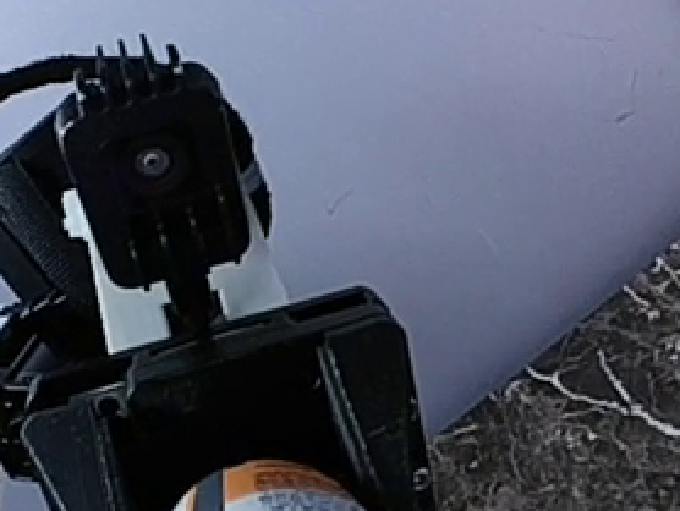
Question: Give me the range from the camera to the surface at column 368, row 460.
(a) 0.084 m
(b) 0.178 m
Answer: b

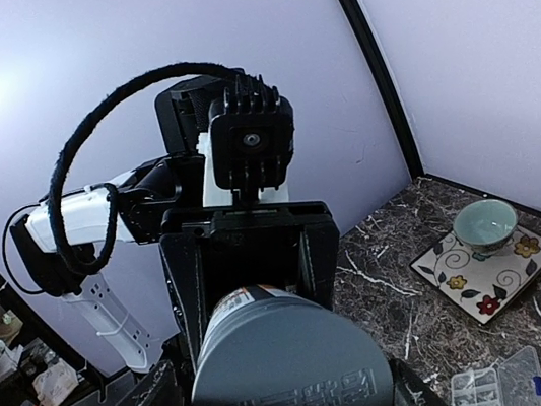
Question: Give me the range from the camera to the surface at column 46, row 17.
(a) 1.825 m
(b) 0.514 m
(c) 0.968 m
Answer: b

